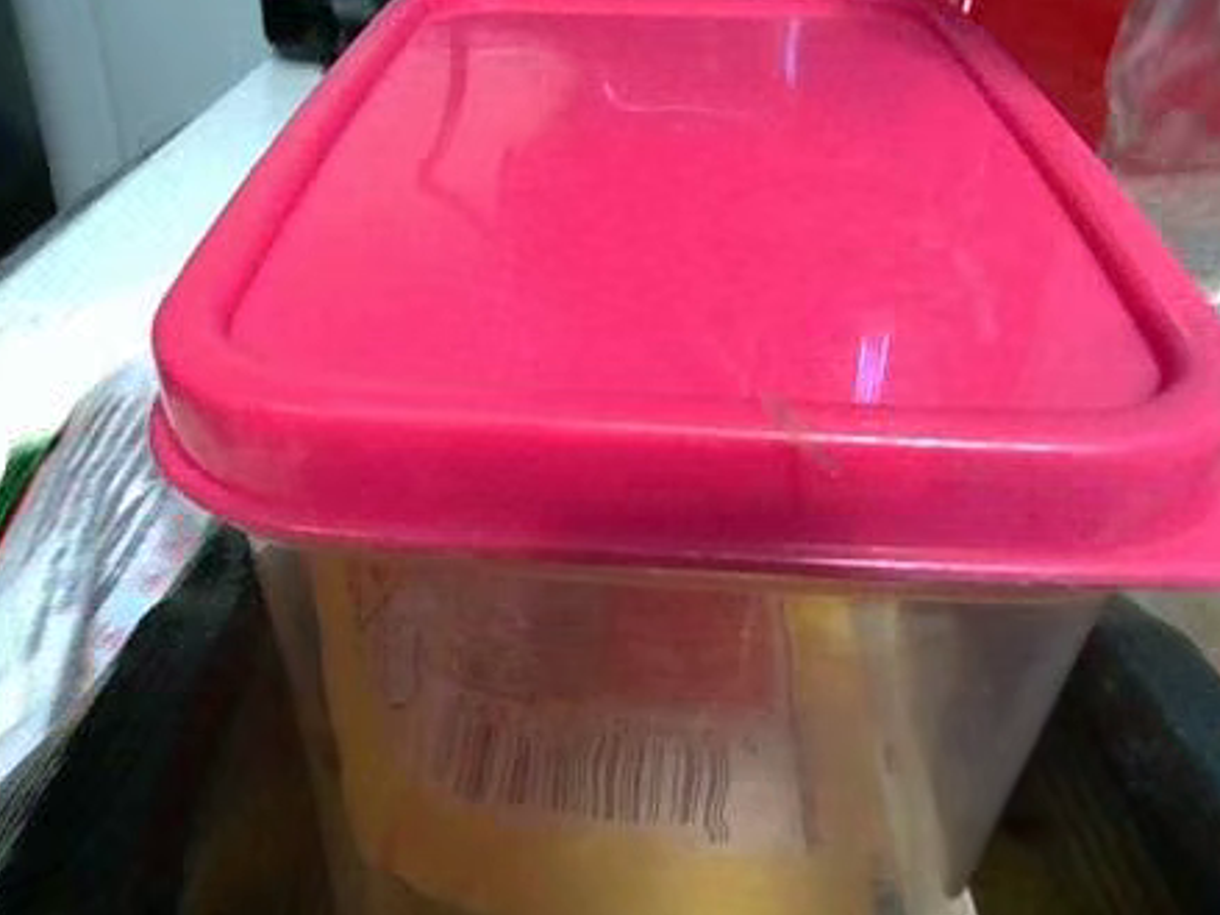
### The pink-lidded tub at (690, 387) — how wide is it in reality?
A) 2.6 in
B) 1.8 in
A

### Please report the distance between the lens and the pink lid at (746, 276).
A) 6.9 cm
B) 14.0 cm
A

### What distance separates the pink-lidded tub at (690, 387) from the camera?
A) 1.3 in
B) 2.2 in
B

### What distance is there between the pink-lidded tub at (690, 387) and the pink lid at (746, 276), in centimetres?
1.5 cm

